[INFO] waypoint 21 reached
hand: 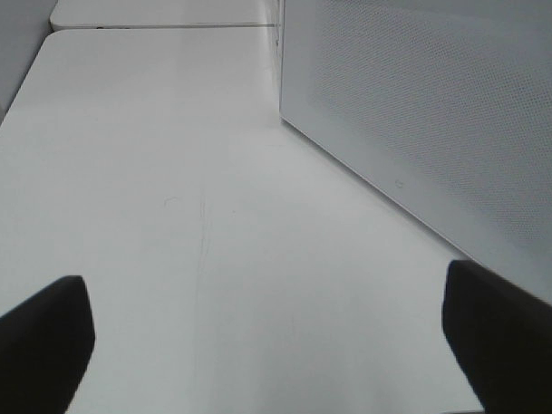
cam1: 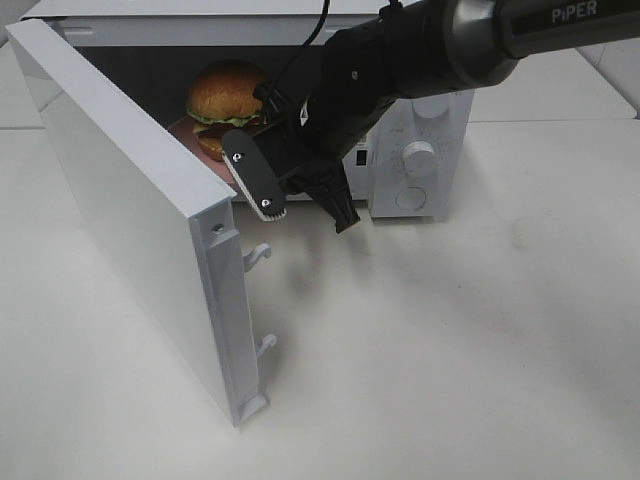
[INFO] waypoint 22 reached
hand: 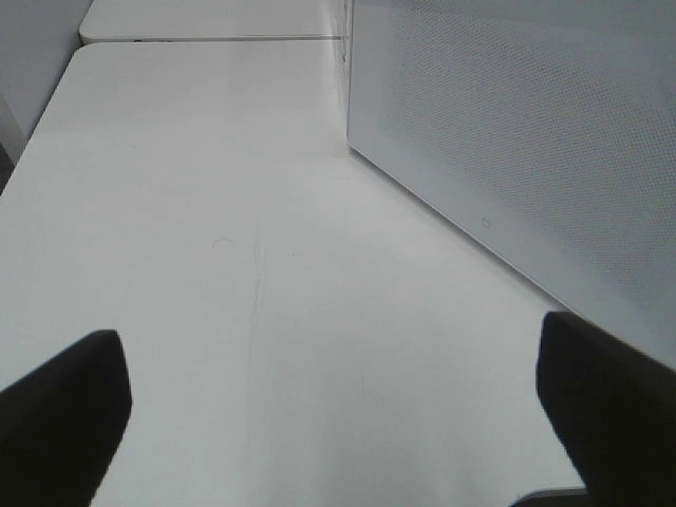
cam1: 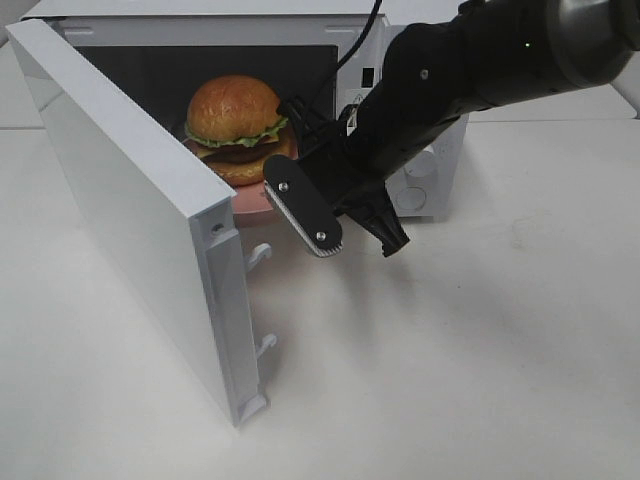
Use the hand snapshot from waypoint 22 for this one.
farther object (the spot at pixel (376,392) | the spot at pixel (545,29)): spot at pixel (376,392)
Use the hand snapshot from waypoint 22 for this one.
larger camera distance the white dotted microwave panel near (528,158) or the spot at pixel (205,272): spot at pixel (205,272)
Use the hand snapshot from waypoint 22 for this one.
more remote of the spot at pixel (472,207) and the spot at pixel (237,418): spot at pixel (472,207)
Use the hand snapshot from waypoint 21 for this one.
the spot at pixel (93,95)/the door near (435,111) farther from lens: spot at pixel (93,95)
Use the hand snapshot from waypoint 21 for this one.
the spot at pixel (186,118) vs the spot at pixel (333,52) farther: spot at pixel (186,118)
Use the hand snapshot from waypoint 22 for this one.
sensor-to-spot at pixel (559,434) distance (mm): 114
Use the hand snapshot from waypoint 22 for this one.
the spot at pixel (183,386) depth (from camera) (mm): 380
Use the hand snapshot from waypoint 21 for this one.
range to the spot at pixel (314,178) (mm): 487
